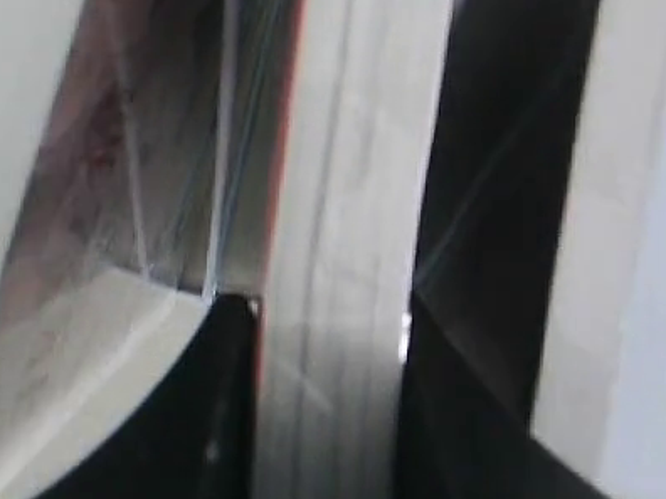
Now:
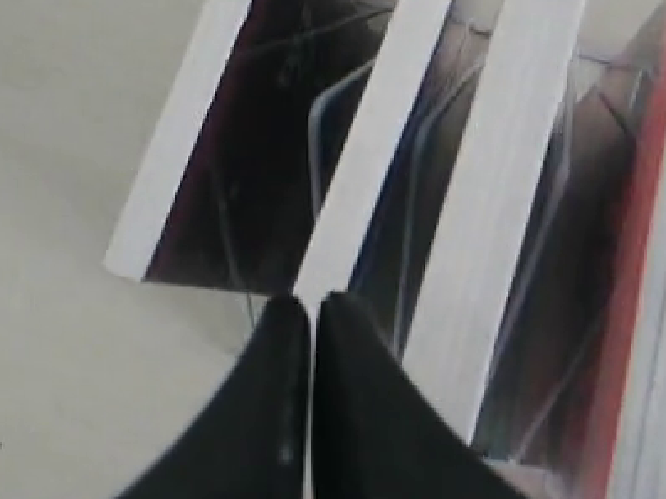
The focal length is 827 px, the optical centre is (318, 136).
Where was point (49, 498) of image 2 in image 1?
out of view
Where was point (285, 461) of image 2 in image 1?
on the gripper
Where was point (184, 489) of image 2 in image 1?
on the gripper
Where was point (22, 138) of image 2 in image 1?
out of view
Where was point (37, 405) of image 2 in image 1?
out of view
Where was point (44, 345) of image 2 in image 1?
out of view
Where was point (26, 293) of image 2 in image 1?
out of view
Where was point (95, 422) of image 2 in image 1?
out of view
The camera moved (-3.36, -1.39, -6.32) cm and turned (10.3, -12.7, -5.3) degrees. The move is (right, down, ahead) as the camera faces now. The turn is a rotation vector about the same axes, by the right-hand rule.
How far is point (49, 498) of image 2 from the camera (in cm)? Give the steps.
In image 1: out of view, so can't triangulate
Depth: about 39.2 cm
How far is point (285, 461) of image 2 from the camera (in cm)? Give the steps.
In image 1: it moves with the camera, so can't triangulate
Depth: about 7.7 cm
